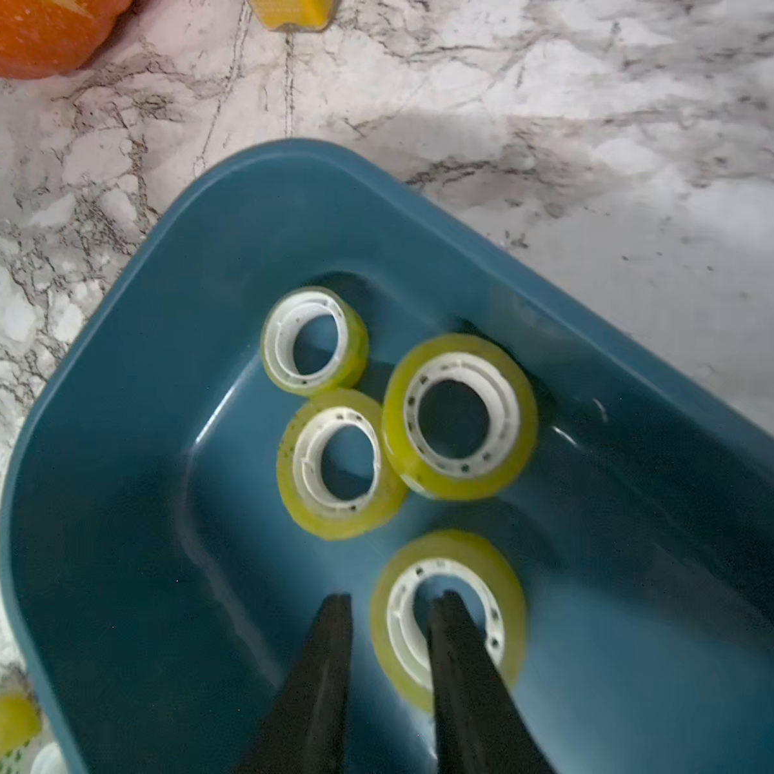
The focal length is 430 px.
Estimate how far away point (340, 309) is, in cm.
16.0
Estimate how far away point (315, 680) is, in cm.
7.0
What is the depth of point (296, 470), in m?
0.156
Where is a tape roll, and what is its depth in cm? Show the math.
Location: (464, 358)
Edge pixels: (384, 417), (538, 417)
Size in the image = 538 - 384 = 154 px
Physical size ~ 4.5 cm
Distance from the camera = focal length * physical size / size in the image = 430 * 4.5 / 154 = 12.6 cm
